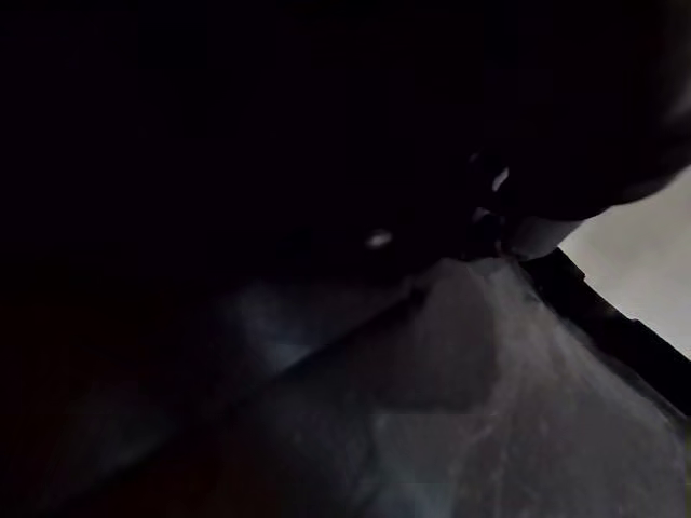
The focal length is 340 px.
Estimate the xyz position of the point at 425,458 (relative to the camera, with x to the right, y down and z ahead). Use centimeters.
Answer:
(1.3, 3.2, 6.1)

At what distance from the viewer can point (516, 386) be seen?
0.081 m

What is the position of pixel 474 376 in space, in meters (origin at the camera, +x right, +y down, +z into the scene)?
(0.027, 0.022, 0.076)

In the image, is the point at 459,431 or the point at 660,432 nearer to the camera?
the point at 459,431

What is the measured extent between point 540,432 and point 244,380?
2.59 inches

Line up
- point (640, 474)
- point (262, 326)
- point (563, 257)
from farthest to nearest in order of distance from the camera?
point (563, 257) > point (640, 474) > point (262, 326)

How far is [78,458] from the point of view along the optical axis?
4.0 centimetres

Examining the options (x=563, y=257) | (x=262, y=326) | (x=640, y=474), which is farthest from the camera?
(x=563, y=257)

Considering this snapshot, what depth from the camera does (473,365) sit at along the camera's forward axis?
0.077 metres

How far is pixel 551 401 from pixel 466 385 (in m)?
0.027

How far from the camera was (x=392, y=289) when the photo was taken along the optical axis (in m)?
0.073

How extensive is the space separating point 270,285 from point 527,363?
68 mm

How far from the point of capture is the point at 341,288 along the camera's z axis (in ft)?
0.222

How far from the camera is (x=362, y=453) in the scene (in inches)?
2.17

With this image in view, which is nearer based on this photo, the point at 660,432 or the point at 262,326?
the point at 262,326

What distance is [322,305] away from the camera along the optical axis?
6.5 cm

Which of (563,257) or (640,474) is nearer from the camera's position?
(640,474)

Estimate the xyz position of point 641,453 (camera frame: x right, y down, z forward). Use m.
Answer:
(0.072, 0.044, 0.084)

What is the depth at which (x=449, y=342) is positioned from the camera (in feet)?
0.247

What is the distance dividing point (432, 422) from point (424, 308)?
23mm

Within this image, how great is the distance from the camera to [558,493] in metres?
0.068

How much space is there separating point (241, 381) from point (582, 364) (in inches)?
3.80
